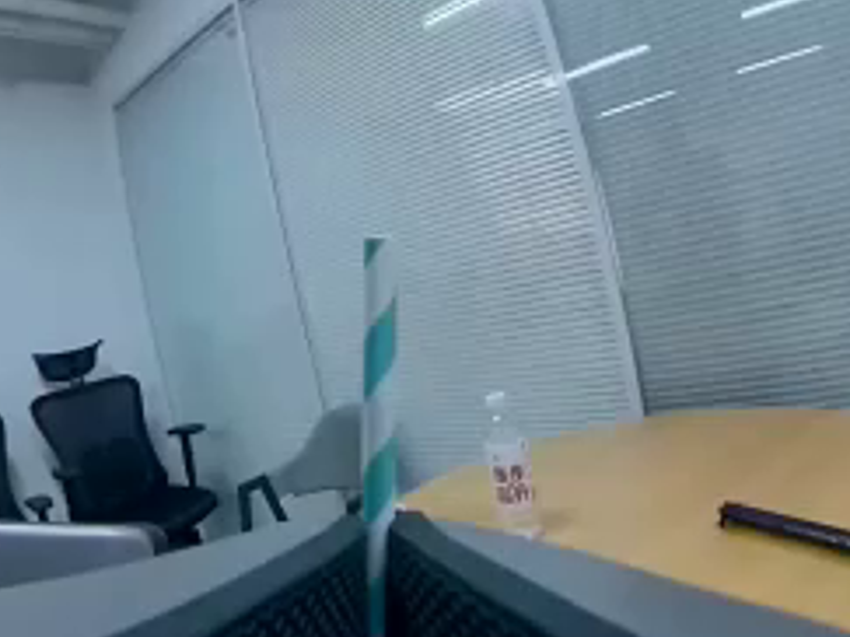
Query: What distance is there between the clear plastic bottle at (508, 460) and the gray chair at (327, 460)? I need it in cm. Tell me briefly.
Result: Looks like 107.8 cm.
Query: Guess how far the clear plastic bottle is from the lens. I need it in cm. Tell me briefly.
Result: Estimated at 73.0 cm.
